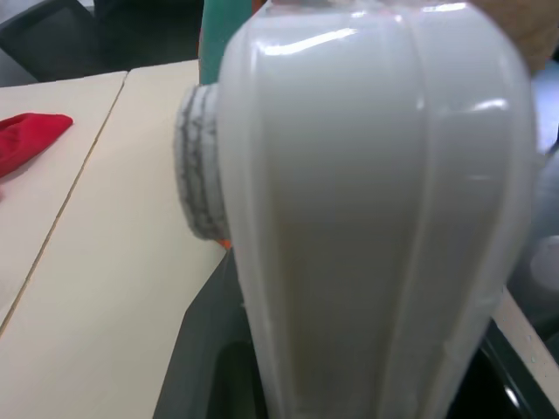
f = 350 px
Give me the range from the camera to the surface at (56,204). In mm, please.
354 millimeters
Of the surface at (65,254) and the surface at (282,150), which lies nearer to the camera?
the surface at (282,150)
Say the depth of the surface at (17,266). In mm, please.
297 millimeters
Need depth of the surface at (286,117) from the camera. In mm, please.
55 millimeters
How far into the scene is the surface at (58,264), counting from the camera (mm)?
297 millimeters
